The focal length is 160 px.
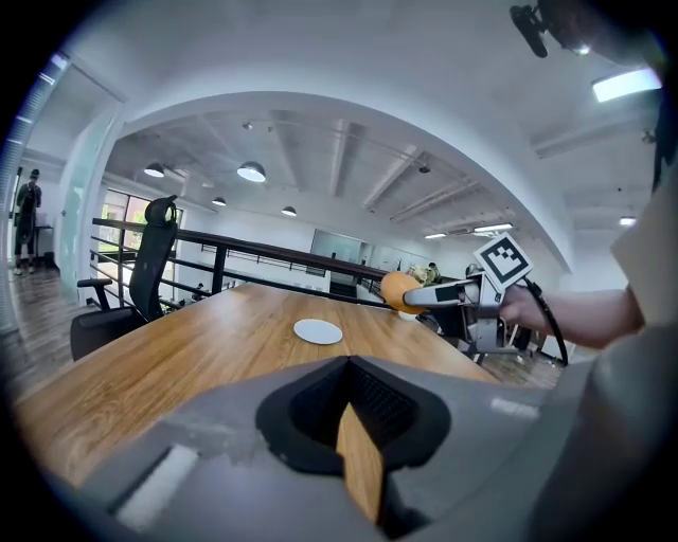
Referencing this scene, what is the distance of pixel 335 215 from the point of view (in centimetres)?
573.3

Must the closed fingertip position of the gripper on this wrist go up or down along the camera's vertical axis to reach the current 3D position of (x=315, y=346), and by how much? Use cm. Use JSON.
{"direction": "down", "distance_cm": 14.9}

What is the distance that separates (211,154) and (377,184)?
5.188 metres

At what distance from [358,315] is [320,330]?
291mm

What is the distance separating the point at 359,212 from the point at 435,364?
5.998m

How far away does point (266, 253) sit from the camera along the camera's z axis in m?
0.950

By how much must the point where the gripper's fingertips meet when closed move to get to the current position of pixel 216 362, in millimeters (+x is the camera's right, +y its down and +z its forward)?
(-258, 126, 138)

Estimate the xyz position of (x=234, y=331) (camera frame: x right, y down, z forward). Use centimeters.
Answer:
(-28.8, 15.9, 37.1)

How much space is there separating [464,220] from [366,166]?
11.742ft

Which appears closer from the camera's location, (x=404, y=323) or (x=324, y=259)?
(x=404, y=323)

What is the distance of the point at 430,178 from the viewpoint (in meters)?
3.327

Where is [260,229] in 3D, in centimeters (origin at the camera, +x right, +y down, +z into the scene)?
(-308.2, -167.4, 556.8)

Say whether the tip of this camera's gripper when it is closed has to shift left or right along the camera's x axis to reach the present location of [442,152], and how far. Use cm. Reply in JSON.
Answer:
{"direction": "right", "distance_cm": 88.3}

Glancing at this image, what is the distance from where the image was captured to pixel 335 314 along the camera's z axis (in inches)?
27.40

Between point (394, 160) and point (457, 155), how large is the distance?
2781 millimetres

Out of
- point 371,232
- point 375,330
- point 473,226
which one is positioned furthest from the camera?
point 371,232

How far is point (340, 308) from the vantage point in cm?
80.4

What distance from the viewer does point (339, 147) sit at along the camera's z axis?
10.240 ft

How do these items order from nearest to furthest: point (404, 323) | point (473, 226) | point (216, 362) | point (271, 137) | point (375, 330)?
point (216, 362), point (375, 330), point (404, 323), point (271, 137), point (473, 226)

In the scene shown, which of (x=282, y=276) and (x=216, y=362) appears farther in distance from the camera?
(x=282, y=276)

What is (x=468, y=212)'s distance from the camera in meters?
3.864

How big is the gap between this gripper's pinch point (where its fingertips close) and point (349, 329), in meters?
0.488

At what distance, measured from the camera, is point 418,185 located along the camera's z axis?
3813 millimetres

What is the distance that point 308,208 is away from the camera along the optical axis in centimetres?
560.4

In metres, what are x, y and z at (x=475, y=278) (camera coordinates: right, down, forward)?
(0.188, 0.008, 0.186)

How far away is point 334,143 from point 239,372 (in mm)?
4300

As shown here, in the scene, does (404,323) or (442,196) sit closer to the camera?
(404,323)
